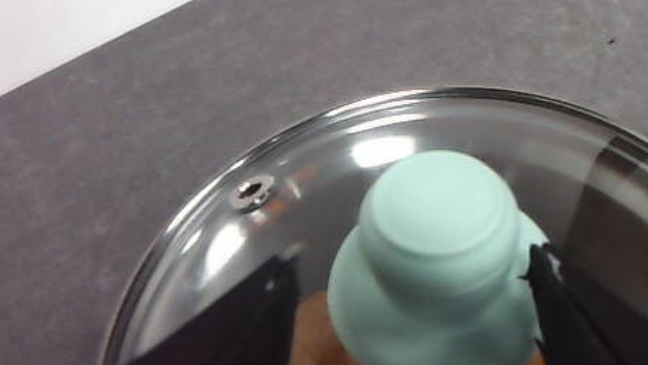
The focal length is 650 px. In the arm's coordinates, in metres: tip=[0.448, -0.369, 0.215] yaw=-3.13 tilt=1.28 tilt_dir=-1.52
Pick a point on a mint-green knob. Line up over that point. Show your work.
Mint-green knob: pixel (435, 255)
Spot straight below the gripper: (421, 267)
Gap right in the picture ≈ 0.004 m
Gap up in the picture ≈ -0.004 m
Picture right, in the arm's axes = (cos(yaw), sin(yaw)) = (cos(-3.13), sin(-3.13)) = (-1.000, -0.012)
Picture up, in the arm's axes = (-sin(yaw), cos(yaw)) = (0.012, -1.000)
Move = gap right × picture right + gap up × picture up = 0.004 × (-1.000, -0.012) + (-0.004) × (0.012, -1.000) = (-0.004, 0.004) m
Goal = tip + move = (0.448, -0.369) + (-0.004, 0.004) = (0.444, -0.365) m
Length of the move = √((-0.004)² + 0.004²) = 0.006 m
Already lined up (within 0.02 m)? 0.006 < 0.02, so yes
